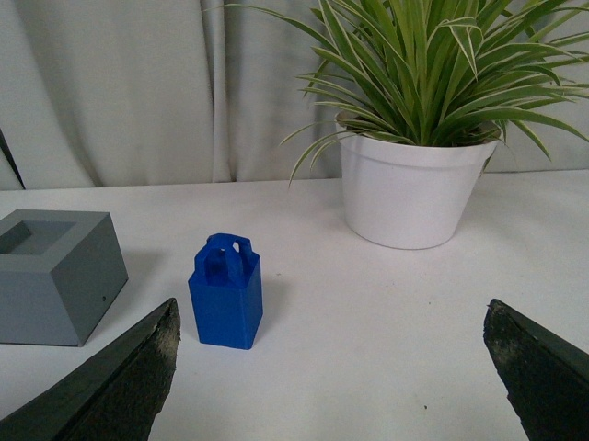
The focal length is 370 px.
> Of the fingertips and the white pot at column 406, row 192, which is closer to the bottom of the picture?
the fingertips
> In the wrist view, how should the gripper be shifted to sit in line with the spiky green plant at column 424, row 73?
118 millimetres right, 20 millimetres up
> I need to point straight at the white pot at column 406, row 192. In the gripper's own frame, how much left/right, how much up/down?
111 millimetres right, 98 millimetres down
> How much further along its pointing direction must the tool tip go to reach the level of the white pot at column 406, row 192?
roughly 284 millimetres
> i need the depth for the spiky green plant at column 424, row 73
roughly 358 millimetres
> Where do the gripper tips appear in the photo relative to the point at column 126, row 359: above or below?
above
